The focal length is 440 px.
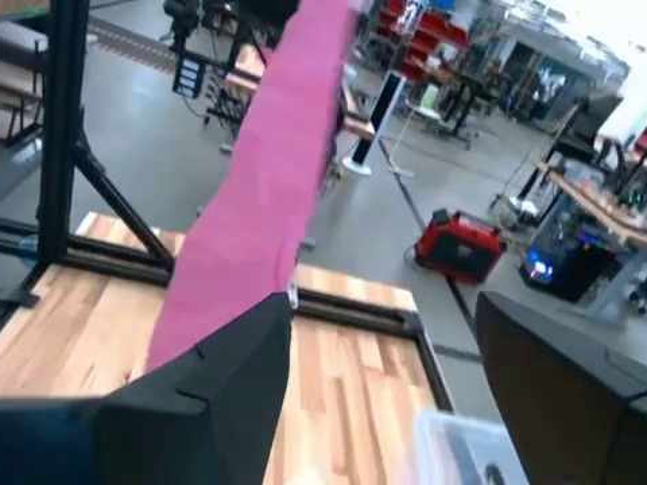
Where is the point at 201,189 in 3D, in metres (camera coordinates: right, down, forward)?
(-0.740, -0.326, 2.702)

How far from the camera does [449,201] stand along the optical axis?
4061mm

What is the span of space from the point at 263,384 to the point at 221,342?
0.46 inches

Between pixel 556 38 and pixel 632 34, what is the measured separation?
2.391 feet

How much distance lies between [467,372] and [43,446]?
2.361 metres

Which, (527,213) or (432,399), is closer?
(432,399)

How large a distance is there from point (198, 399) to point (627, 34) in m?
5.508

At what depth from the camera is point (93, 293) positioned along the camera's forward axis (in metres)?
0.760

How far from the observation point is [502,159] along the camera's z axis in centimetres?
534.1

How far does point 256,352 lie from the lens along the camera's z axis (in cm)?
7.5

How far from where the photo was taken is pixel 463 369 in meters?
2.188

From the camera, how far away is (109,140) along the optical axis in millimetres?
2823

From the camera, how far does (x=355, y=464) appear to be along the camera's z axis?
2.150 ft

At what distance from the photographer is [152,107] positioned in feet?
11.483

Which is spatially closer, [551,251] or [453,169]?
[551,251]

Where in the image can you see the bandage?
[254,202]

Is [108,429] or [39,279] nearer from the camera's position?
[108,429]

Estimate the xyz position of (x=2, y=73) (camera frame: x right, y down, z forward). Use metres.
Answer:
(-1.117, -0.589, 1.562)
